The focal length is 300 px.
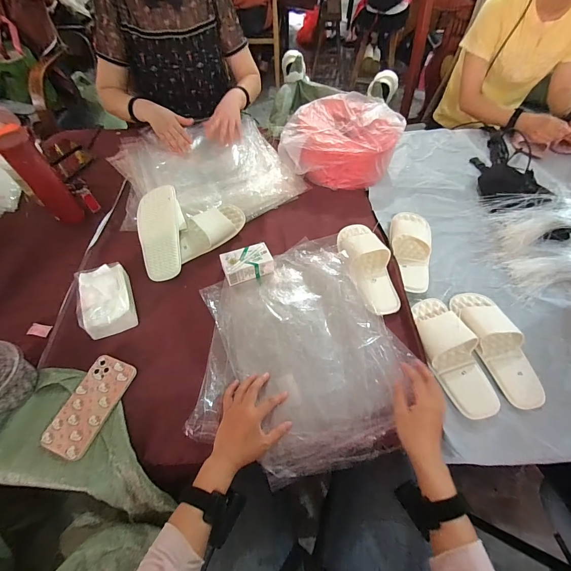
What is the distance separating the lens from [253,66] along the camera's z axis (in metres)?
1.002

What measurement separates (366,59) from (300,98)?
1133 mm

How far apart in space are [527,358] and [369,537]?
0.431 metres

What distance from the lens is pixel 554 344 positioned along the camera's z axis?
0.587 metres

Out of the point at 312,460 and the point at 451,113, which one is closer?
the point at 312,460

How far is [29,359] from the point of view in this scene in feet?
1.778

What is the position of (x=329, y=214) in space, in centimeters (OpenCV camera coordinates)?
(11.8, -19.1, 79.3)

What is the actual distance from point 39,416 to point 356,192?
84.9 cm

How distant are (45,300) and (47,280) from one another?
4.7 centimetres

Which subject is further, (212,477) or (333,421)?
(333,421)

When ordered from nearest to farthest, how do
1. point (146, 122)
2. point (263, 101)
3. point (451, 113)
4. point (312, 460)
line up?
point (312, 460)
point (146, 122)
point (451, 113)
point (263, 101)

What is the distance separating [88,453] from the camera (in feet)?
1.572

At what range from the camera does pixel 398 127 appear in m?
0.782

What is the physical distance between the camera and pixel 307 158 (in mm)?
773

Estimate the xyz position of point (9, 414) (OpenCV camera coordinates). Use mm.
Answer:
(-465, 217, 499)

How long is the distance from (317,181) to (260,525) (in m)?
0.780

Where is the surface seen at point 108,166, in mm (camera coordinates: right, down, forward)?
(-513, -344, 856)

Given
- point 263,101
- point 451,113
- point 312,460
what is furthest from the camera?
point 263,101

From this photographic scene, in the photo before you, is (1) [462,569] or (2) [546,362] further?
(2) [546,362]

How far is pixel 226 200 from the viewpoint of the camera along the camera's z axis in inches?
29.93

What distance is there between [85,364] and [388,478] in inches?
23.09

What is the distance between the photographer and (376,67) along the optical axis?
2020 millimetres

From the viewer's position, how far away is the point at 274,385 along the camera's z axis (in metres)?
0.546
